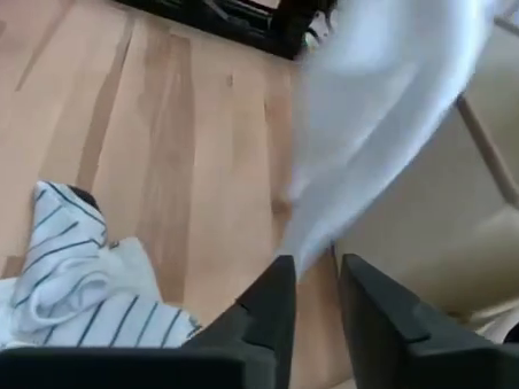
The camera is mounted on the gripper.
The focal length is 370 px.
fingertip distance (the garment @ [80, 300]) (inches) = 8
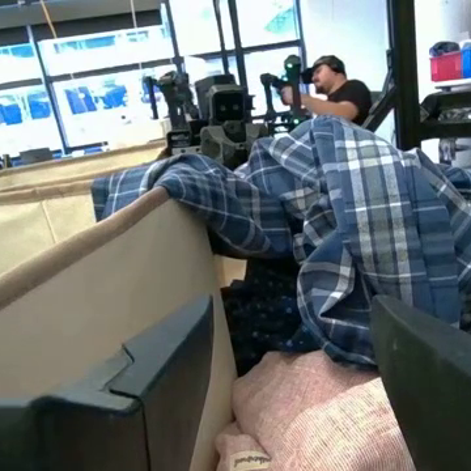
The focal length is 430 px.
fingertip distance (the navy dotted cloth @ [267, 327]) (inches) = 9
